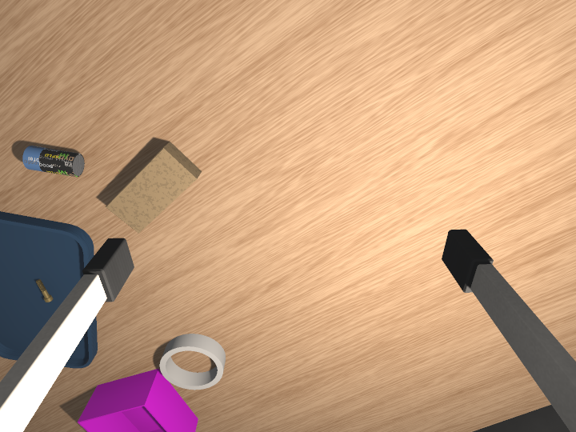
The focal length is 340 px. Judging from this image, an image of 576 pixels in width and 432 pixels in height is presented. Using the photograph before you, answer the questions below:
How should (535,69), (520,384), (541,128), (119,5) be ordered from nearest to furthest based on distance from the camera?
(119,5) < (535,69) < (541,128) < (520,384)

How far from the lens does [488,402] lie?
0.586 metres

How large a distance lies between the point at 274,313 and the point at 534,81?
41.2 centimetres

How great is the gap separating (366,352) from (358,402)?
0.396ft

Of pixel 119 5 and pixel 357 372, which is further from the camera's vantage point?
pixel 357 372

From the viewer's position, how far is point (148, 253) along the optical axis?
0.445 m

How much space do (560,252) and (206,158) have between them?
1.524ft

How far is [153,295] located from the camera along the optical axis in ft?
1.563

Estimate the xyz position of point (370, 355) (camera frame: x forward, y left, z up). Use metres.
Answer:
(0.533, -0.127, -0.216)

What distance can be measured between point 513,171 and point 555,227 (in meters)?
0.106

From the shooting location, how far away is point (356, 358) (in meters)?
0.535

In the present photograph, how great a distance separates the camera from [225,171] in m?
0.395

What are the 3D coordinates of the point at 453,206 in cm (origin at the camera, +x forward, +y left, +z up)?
(41.7, -20.0, 1.1)

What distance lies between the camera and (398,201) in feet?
1.356

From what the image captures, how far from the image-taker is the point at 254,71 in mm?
347

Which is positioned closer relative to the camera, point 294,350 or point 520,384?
point 294,350

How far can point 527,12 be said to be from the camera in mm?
325
